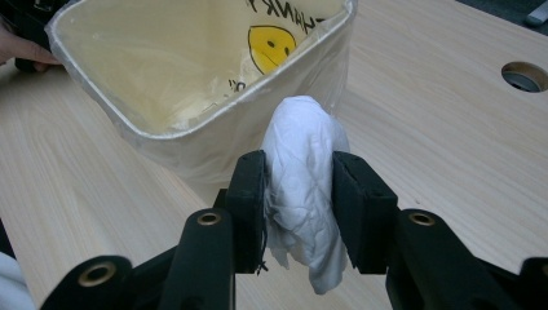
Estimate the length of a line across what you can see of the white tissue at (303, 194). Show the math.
Real size ≈ 6.5 cm
Edges: (302, 262), (306, 97)
Size in the image = sqrt((306 - 302)^2 + (262 - 97)^2) = 165 px
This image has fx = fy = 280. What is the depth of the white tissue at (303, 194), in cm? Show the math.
Distance from the camera = focal length * real size / size in the image = 280 * 6.5 / 165 = 11.0 cm
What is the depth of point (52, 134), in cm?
32.3
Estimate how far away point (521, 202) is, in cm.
24.9
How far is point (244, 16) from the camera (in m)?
0.261
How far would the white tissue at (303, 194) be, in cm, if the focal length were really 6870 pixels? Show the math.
Distance from the camera = focal length * real size / size in the image = 6870 * 6.5 / 165 = 270.6 cm
